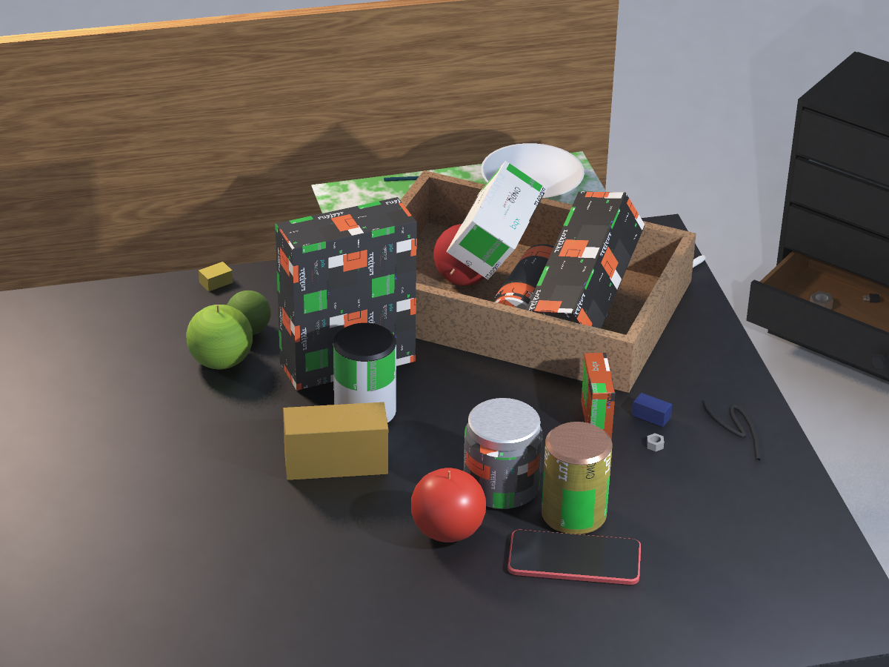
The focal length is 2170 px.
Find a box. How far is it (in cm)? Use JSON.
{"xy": [589, 259], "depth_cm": 266.0}
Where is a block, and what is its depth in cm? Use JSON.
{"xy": [335, 440], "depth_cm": 247.6}
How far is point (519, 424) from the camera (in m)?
2.43
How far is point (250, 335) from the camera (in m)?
2.65
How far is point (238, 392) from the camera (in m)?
2.63
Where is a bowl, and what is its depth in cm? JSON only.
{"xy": [539, 167], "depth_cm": 304.4}
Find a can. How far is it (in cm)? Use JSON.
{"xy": [365, 366], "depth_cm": 251.9}
